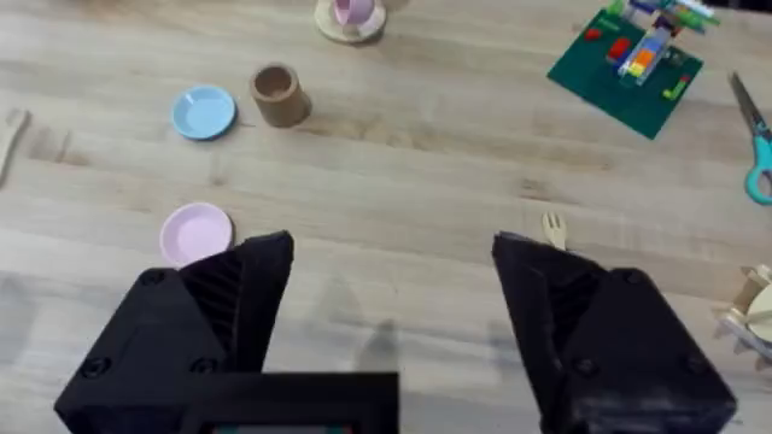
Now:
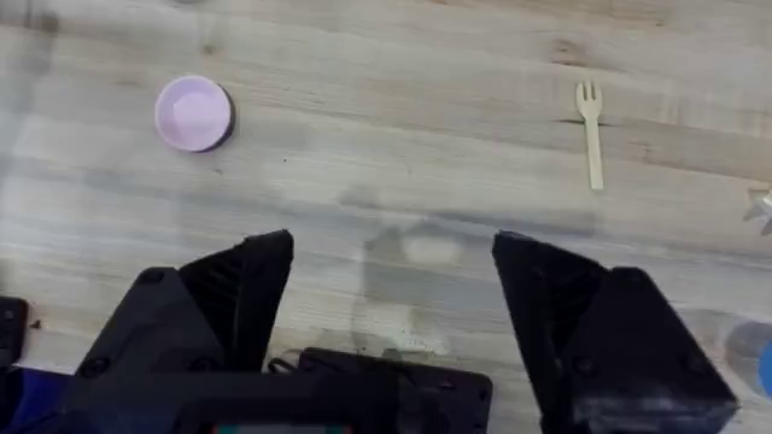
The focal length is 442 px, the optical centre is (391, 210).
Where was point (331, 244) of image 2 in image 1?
[317, 363]
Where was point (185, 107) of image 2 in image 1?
[190, 231]
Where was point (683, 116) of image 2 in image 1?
[639, 242]
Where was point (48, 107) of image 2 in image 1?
[60, 229]
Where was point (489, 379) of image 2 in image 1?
out of view
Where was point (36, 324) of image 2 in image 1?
out of view
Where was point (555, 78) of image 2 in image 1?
[523, 210]
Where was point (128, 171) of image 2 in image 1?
[123, 289]
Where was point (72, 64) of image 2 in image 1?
[92, 192]
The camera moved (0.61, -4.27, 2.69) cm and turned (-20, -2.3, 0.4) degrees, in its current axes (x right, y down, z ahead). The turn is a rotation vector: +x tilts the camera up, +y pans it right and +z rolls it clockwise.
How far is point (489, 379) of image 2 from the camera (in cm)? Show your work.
Match in image 1: out of view, so can't triangulate
Depth by eye ≈ 46.0 cm
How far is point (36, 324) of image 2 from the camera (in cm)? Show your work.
Match in image 1: out of view, so can't triangulate
Depth by eye ≈ 47.2 cm
